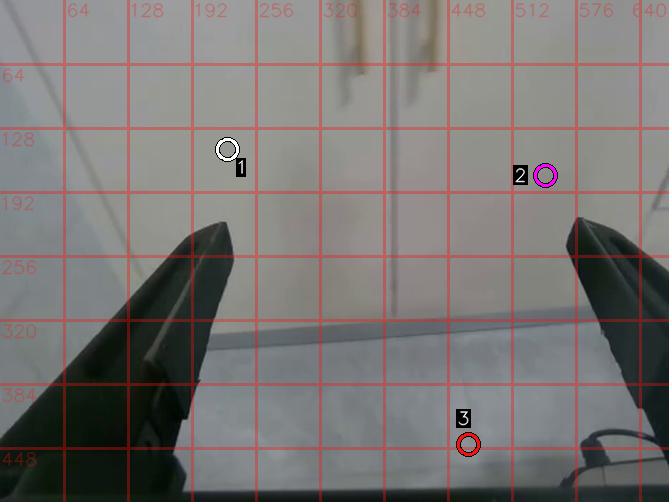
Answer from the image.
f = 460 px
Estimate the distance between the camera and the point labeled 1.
0.602 meters
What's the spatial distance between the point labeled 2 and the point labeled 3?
0.455 meters
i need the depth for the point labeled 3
0.746 meters
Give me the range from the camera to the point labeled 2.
0.642 meters
